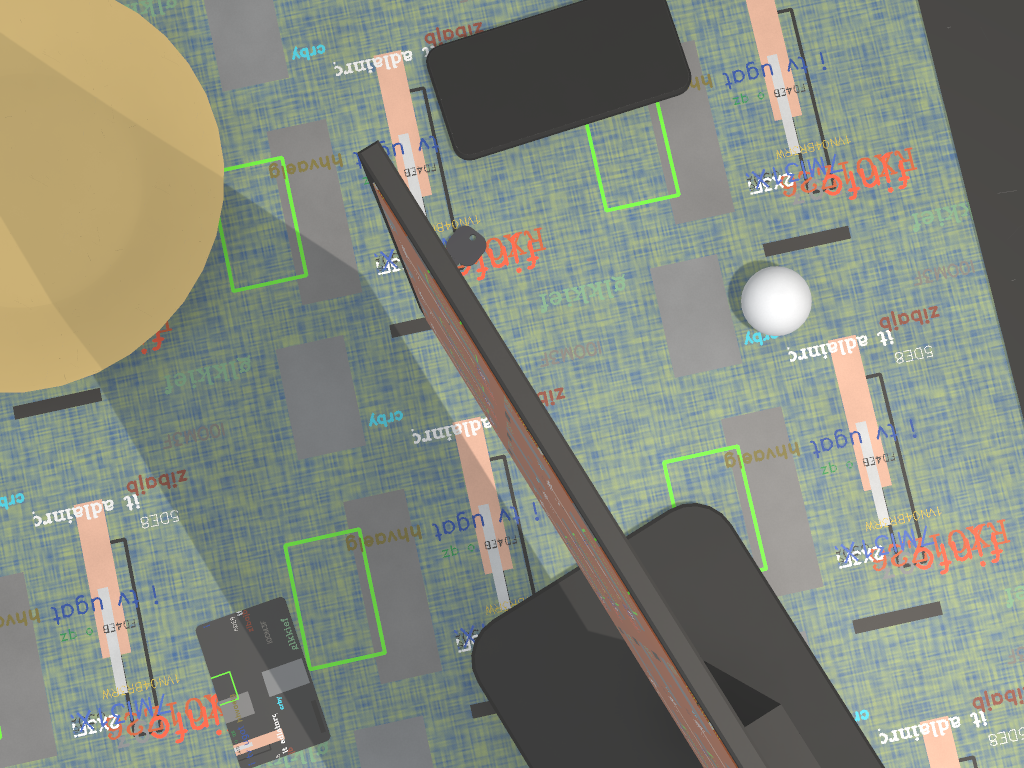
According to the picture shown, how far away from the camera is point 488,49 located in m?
0.96

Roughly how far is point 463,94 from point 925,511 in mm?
361

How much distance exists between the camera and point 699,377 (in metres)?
0.95

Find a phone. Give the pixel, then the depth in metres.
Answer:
[556,73], 0.961 metres

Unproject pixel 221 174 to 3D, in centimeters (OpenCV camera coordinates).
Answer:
(-16.7, -12.0, 94.0)

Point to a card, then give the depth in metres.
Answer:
(262,683), 0.932 metres

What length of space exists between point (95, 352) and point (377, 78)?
23.0 cm

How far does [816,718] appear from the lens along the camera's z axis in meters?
0.92

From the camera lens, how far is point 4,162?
0.96m

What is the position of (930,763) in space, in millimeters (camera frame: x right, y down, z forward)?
(237, 215, 927)

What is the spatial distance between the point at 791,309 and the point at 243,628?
14.17 inches

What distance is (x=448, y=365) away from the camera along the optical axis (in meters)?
0.95

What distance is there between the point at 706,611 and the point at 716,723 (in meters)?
0.42

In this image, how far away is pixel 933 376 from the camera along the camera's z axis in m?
0.95

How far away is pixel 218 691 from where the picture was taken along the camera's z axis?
93.2 centimetres

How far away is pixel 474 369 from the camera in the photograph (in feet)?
2.07
